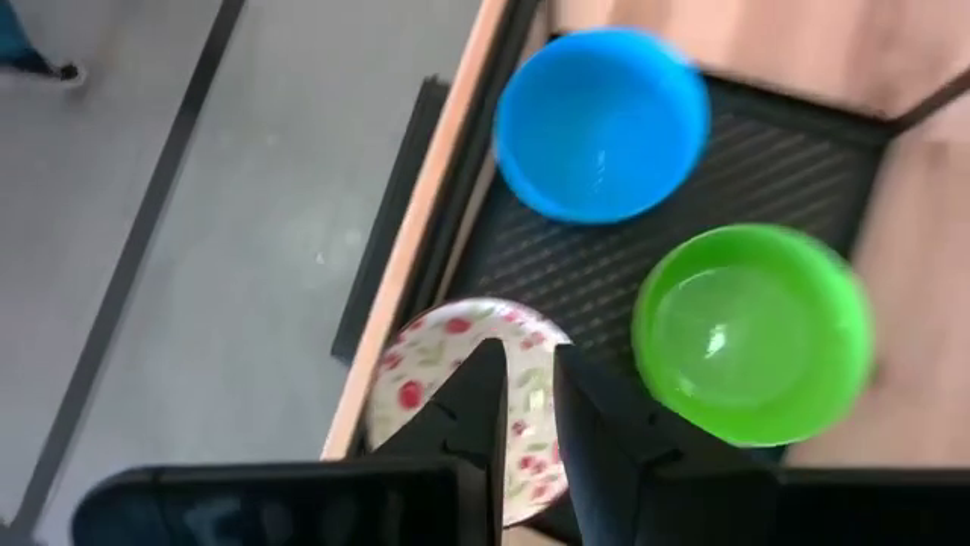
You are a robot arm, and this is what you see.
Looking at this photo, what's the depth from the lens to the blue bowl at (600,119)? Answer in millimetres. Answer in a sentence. The camera sees the blue bowl at (600,119) at a depth of 331 mm.
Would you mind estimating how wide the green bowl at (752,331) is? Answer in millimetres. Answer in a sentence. The green bowl at (752,331) measures 122 mm across.
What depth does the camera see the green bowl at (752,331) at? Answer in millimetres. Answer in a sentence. Measured from the camera, the green bowl at (752,331) is 300 mm away.
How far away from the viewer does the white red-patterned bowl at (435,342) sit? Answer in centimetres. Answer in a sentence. The white red-patterned bowl at (435,342) has a depth from the camera of 29.0 cm.
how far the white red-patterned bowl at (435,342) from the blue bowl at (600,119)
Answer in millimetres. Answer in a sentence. The white red-patterned bowl at (435,342) and the blue bowl at (600,119) sit about 185 mm from each other.
